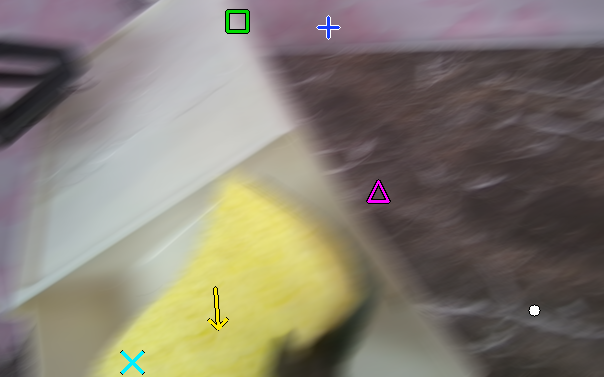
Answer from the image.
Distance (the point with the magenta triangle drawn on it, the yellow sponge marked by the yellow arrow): 29 cm
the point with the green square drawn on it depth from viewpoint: 21 cm
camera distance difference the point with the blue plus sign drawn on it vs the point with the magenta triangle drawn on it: 14 cm
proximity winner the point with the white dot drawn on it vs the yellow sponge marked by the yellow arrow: the yellow sponge marked by the yellow arrow
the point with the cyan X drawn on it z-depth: 10 cm
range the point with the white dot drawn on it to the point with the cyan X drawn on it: 30 cm
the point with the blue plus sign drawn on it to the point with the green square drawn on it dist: 33 cm
